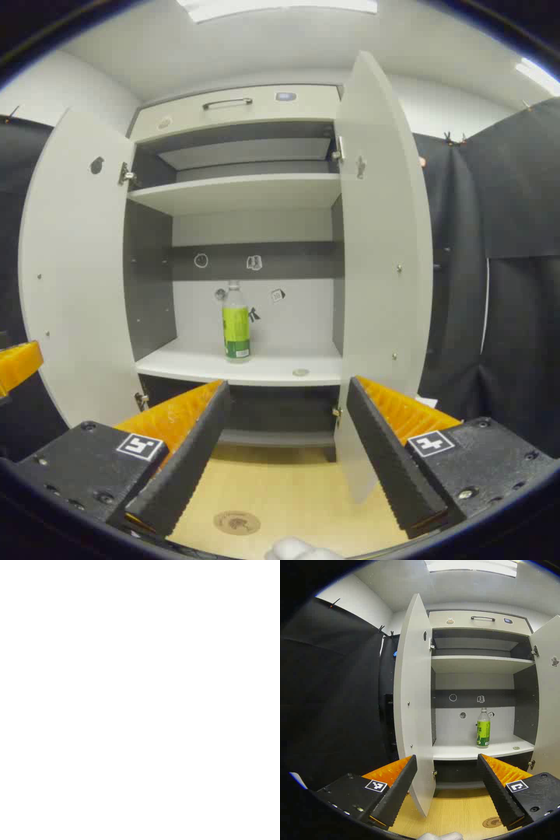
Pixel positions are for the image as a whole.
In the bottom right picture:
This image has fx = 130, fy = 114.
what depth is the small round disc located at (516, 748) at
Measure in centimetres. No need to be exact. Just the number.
38
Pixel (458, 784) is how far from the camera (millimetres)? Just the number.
426
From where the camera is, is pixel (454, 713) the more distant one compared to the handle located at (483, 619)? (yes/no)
Yes.
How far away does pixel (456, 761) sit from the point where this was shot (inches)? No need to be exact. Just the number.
25
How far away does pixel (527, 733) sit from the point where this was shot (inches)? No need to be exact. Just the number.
16
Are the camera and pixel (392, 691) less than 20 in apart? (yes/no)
No.
